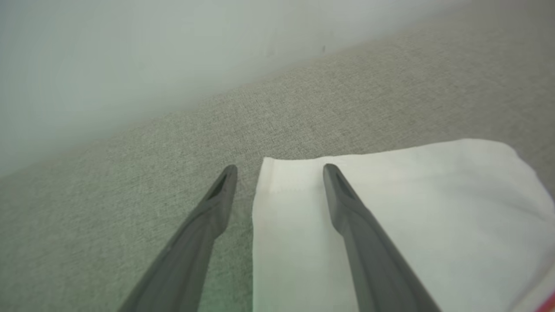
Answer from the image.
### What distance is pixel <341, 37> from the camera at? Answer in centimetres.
35.6 centimetres

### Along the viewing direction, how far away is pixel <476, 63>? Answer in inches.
6.8 inches

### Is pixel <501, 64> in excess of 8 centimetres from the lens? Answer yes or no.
yes

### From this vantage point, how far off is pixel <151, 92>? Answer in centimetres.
29.2 centimetres

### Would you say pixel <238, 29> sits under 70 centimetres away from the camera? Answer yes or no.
yes

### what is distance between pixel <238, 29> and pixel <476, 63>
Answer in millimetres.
264 millimetres

